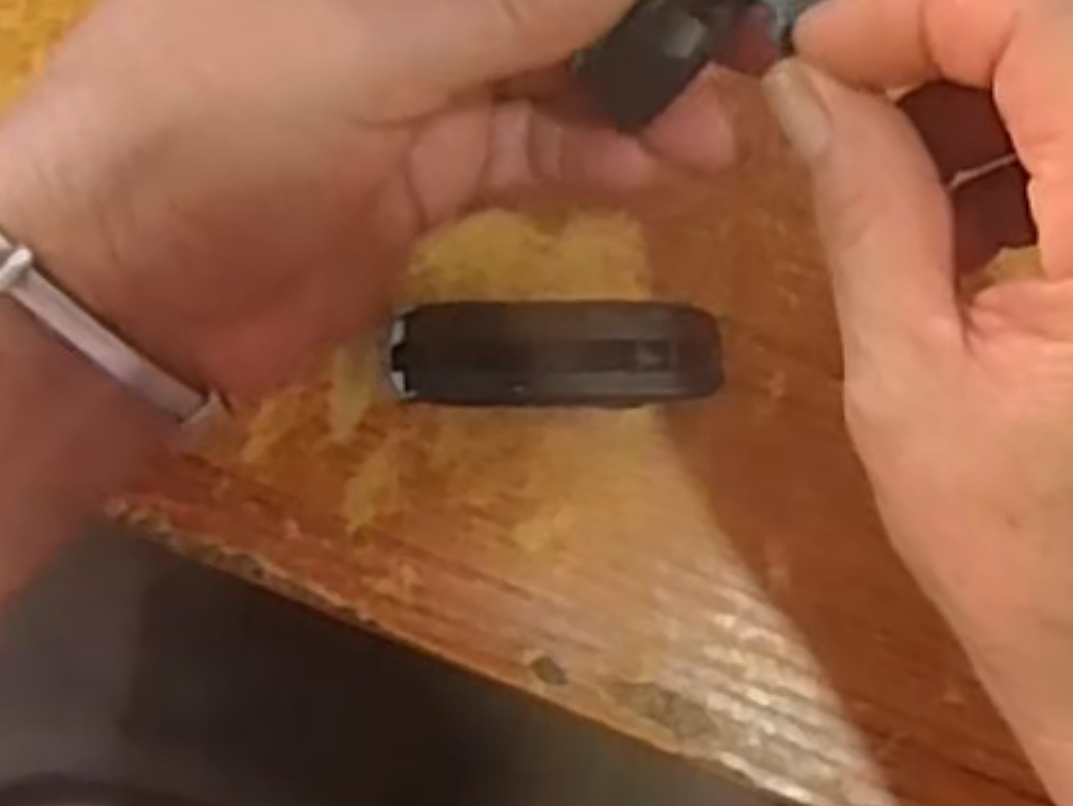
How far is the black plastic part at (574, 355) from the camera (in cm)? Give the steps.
Edges: (384, 355), (724, 355)
Actual size ≈ 7.6 cm
Apparent size = 724 - 384 = 340 px
Focal length ≈ 1550 px
Depth = focal length · actual size / apparent size = 1550 · 7.6 / 340 = 34.6 cm
